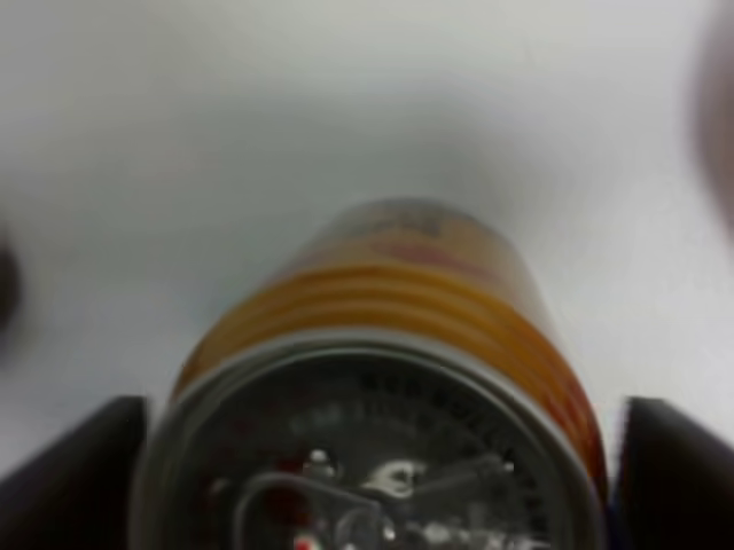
end effector tip to the can distance (cm) = 4.7
